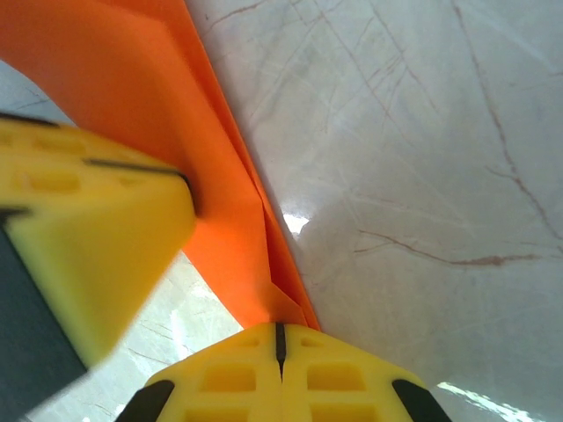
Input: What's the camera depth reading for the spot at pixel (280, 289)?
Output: Approximately 8.5 cm.
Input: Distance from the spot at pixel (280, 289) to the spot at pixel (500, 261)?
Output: Approximately 4.7 cm.
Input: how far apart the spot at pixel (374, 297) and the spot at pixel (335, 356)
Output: Approximately 1.5 cm.
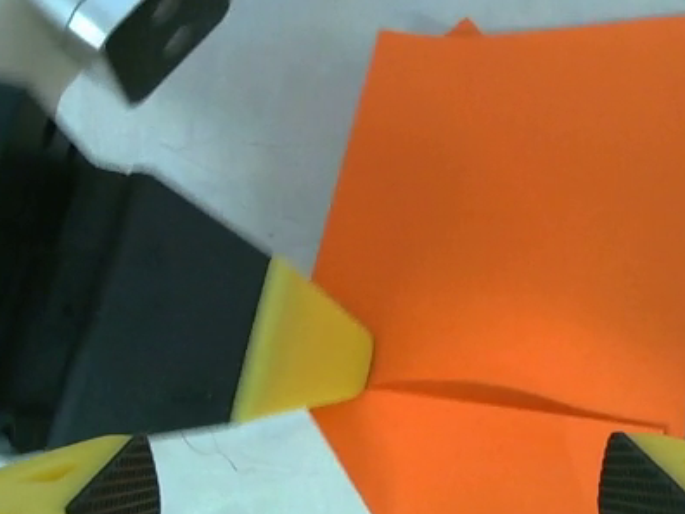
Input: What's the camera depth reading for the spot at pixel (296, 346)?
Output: Approximately 14.8 cm.
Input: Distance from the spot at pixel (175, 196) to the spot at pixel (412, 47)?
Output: Approximately 9.5 cm.
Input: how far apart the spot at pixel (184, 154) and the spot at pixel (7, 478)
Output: Approximately 21.2 cm.
